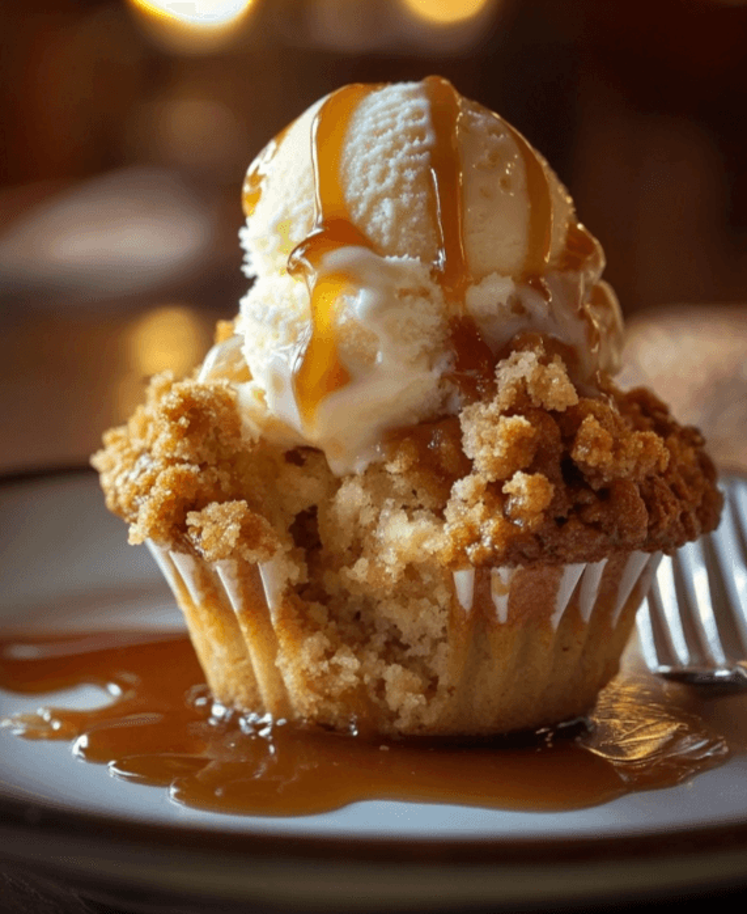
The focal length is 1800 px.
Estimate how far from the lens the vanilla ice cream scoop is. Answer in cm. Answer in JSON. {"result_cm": 24.5}
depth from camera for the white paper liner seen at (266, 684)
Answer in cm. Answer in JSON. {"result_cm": 25.9}
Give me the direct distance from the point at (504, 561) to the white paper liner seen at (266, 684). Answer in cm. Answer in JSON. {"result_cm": 4.4}
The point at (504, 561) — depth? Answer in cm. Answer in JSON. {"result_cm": 23.5}
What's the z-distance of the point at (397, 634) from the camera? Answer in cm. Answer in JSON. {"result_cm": 25.3}
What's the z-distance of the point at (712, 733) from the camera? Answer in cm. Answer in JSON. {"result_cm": 25.3}
